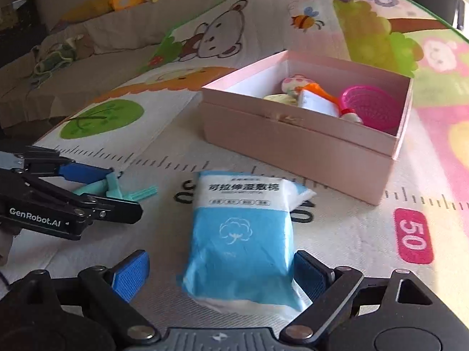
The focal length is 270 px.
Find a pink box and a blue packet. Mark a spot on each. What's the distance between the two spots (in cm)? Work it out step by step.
Pink box: pixel (344, 156), depth ≈ 19.8 cm
Blue packet: pixel (241, 270), depth ≈ 12.7 cm
Gap in the image plane ≈ 11.2 cm
Depth gap = 19.8 − 12.7 = 7.1 cm
Total distance = √(gap in the image plane² + depth gap²) = √(11.2² + 7.1²) = 13.3 cm
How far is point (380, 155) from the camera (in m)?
0.178
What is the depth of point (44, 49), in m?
1.679
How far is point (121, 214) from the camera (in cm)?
19.7
